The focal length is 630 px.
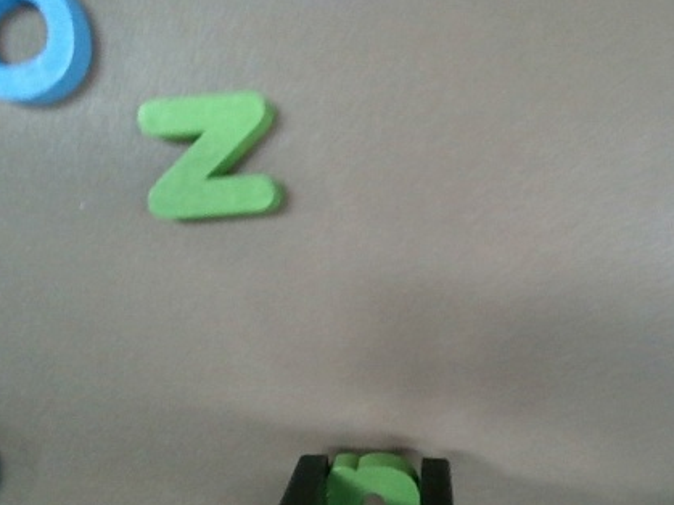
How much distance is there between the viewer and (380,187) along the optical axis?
6.32 inches

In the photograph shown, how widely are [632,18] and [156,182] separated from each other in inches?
4.93

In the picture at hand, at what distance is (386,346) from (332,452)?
1.28 inches

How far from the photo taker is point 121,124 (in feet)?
0.55

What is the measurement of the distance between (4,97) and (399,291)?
0.11m

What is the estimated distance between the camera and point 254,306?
16.6 cm

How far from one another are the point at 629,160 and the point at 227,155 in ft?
0.33

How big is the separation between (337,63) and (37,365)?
0.365 ft

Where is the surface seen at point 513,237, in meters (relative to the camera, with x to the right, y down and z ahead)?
(0.046, -0.004, 0.158)

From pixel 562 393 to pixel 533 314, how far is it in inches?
0.90

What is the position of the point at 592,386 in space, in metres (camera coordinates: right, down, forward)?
(0.068, 0.036, 0.158)

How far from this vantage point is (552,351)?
15.8 cm

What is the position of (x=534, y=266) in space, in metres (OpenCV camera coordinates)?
(0.051, 0.004, 0.157)

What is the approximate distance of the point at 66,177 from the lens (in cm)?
16.9

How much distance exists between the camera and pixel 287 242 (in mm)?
164

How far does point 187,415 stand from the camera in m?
0.17

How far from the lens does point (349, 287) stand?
6.41 inches

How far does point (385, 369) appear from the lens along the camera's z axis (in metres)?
0.16
